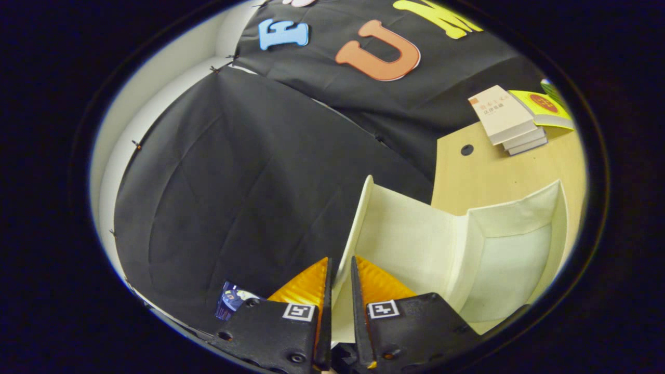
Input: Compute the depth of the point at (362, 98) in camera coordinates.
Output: 69.3 cm.
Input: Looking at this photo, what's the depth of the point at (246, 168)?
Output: 65.2 cm.
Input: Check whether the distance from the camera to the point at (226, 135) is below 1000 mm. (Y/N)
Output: Y.
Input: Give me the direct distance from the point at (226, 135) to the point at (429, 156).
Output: 102.9 cm.
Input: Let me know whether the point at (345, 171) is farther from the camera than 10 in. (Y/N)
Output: Y.
